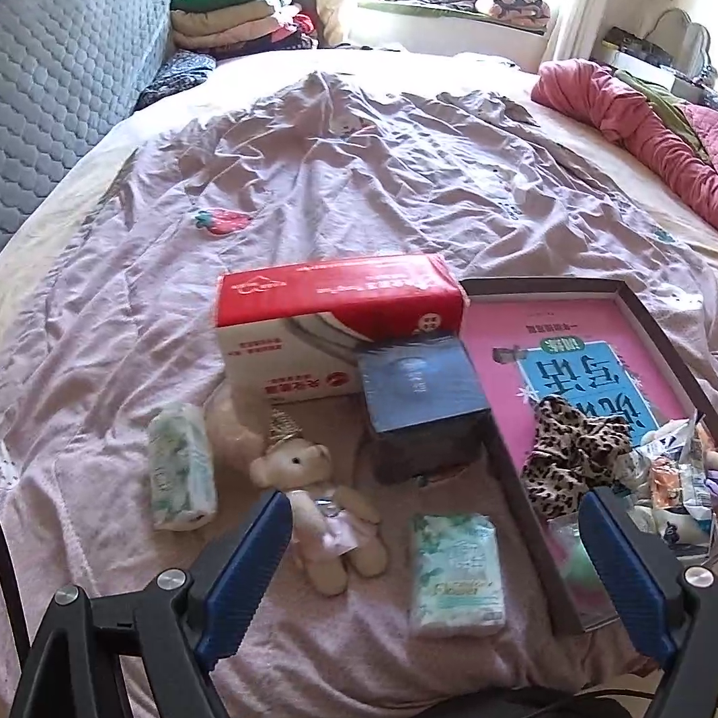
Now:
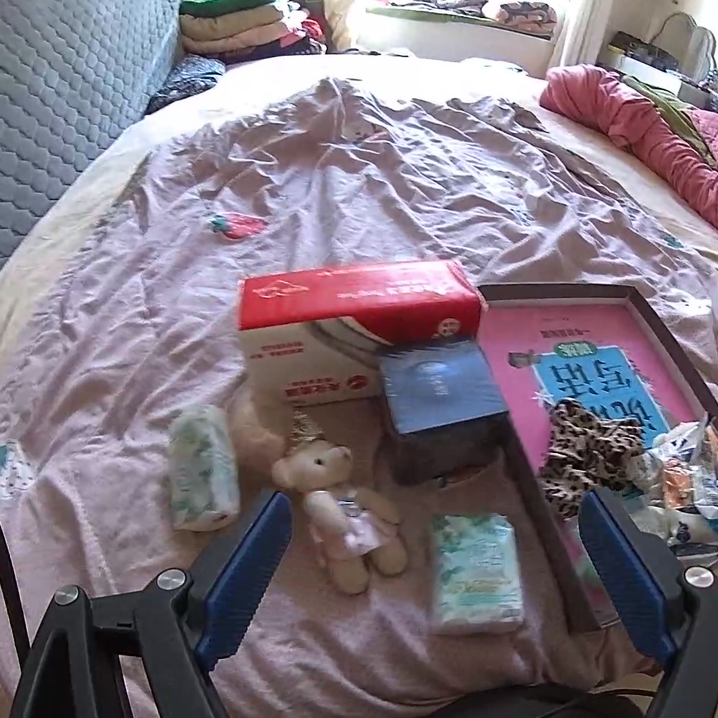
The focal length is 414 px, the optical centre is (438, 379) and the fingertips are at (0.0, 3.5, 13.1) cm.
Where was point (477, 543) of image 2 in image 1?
[457, 544]
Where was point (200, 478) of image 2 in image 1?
[178, 477]
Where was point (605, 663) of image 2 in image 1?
[591, 666]
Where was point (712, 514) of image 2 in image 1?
[702, 515]
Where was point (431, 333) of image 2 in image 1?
[411, 329]
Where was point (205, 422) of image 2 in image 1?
[182, 421]
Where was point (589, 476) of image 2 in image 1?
[573, 475]
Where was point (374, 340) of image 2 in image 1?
[354, 336]
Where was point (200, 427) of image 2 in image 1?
[178, 426]
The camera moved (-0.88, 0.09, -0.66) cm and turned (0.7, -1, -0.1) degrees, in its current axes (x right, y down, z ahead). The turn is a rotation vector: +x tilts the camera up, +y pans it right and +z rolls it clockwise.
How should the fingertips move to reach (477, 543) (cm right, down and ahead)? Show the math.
Match in image 1: (457, 544)
Lens distortion: too large to triangulate
Estimated depth: about 24.1 cm
Right of the camera: about 2.4 cm
Down from the camera: about 10.1 cm
Offset = (right, down, depth) - fingertips = (2.4, 10.1, 24.1) - (0.0, 3.5, 13.1) = (2.4, 6.6, 11.0) cm
If I closed now, would that point be between the fingertips? no
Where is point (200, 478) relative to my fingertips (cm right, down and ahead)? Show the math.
Match in image 1: (178, 477)
Lens distortion: too large to triangulate
Estimated depth: about 22.1 cm
Right of the camera: about -14.7 cm
Down from the camera: about 6.1 cm
Offset = (right, down, depth) - fingertips = (-14.7, 6.1, 22.1) - (0.0, 3.5, 13.1) = (-14.7, 2.6, 9.0) cm
If I closed now, would that point be between the fingertips? no
